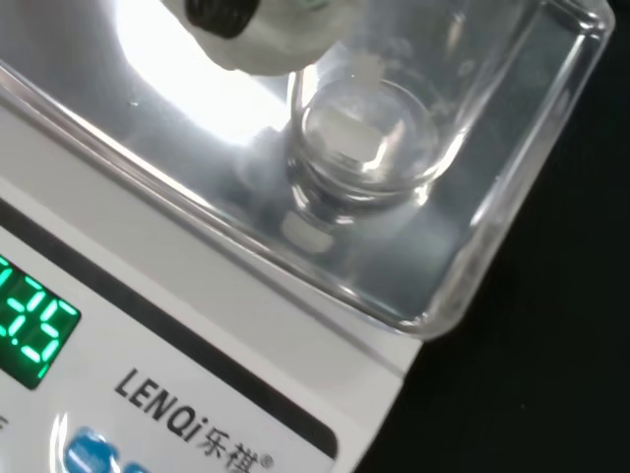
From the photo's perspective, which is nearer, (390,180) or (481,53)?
(390,180)

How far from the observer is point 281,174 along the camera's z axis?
0.168 m

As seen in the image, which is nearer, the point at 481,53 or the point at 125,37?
the point at 125,37

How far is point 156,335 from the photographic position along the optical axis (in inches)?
6.41

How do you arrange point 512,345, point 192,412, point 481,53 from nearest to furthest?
point 192,412 → point 481,53 → point 512,345

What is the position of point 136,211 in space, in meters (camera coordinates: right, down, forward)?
(-0.051, -0.007, 0.171)

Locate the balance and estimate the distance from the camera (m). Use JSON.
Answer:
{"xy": [148, 127], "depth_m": 0.165}

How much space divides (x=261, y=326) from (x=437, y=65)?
101 millimetres

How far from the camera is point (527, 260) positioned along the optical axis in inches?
10.16

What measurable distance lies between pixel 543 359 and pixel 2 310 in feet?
0.637

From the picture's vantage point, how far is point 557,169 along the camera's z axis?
279 mm

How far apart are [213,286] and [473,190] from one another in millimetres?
80

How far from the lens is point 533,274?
256 millimetres

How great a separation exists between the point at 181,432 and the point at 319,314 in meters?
0.048

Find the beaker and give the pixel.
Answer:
(363, 148)

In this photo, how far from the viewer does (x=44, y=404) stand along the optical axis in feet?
0.536

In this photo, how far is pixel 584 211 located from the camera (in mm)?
273

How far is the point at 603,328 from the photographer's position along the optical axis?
0.252 meters

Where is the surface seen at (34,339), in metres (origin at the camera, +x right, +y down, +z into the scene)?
(-0.077, 0.028, 0.165)
